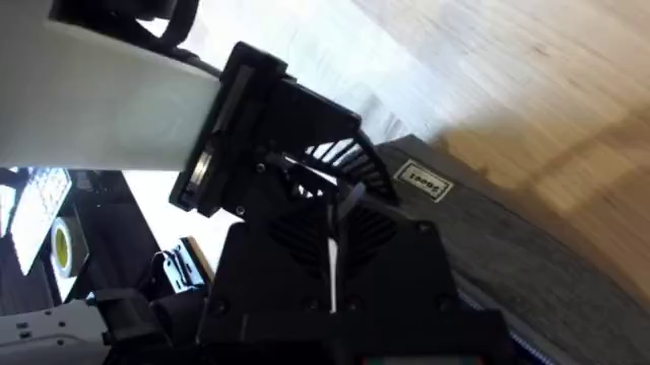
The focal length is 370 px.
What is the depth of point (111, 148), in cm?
16.7
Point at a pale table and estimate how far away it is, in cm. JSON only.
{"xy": [508, 70], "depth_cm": 26.7}
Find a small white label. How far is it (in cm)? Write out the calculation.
Location: (420, 181)
Opposite edges: (399, 167), (446, 194)
Apparent size = sqrt((446 - 399)^2 + (194 - 167)^2) = 54 px
Real size ≈ 3.5 cm
Distance from the camera = focal length * real size / apparent size = 370 * 3.5 / 54 = 24.0 cm
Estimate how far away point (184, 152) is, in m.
0.197
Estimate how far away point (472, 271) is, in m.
0.202
